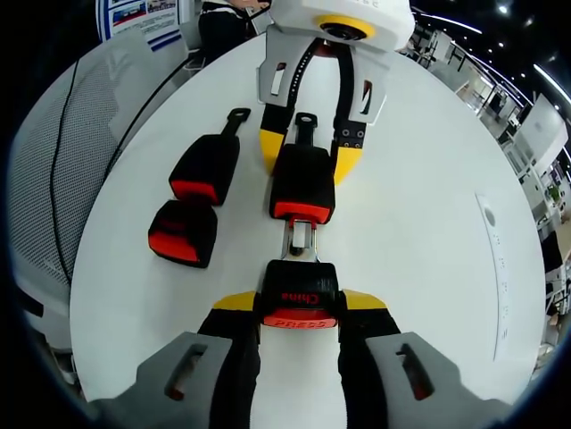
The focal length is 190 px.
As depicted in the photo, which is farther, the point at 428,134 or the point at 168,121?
the point at 428,134

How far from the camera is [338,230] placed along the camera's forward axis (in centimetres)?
16.4

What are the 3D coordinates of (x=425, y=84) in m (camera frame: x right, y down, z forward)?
(0.561, -0.543, 0.510)

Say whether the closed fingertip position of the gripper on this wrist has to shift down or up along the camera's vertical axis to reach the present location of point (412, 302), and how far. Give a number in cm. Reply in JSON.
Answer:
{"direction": "down", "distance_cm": 2.1}

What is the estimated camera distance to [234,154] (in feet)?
0.55

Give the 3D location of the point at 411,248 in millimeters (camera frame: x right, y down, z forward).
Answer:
(120, 35, 162)

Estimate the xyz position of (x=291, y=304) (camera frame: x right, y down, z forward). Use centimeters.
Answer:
(-0.1, 5.6, 10.6)

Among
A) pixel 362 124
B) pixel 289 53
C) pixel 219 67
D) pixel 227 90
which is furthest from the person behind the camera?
pixel 219 67

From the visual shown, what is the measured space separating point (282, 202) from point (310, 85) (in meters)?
0.28

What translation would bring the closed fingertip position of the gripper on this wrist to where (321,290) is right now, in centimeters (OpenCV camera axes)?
(1.5, -1.2, -1.2)

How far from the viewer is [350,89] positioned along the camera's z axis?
0.392 ft

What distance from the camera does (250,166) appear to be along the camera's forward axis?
188mm

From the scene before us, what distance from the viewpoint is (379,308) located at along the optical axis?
81 millimetres

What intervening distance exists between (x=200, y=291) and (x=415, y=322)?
188 mm

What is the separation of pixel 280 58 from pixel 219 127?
5.53 inches

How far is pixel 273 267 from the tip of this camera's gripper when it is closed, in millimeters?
30

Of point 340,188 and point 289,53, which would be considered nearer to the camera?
point 289,53

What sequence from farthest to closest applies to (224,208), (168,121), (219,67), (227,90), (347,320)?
(219,67)
(227,90)
(168,121)
(224,208)
(347,320)

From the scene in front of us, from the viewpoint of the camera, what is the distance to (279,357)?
108 millimetres

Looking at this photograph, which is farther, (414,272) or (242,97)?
(242,97)

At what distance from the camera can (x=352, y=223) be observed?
168 mm

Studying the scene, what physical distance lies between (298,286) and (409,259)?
0.12m

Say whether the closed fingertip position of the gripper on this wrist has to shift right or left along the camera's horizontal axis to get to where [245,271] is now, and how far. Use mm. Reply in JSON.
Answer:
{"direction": "left", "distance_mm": 40}

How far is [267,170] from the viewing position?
0.19 metres

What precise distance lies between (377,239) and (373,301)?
0.09 meters

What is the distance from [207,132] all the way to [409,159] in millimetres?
280

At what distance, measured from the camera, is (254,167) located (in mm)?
188
